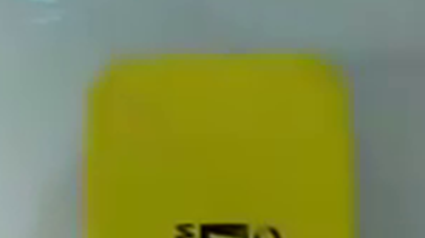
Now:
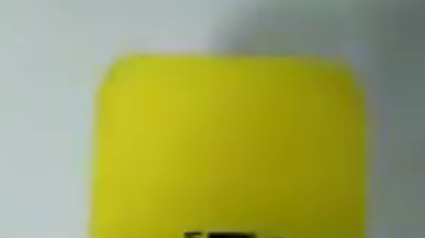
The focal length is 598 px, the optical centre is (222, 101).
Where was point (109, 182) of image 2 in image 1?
moved
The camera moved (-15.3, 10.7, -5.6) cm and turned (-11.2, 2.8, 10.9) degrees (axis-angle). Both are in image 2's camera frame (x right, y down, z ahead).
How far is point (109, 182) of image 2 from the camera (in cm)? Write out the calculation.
In image 1: it moved, so can't triangulate
Depth by eye: about 9.6 cm
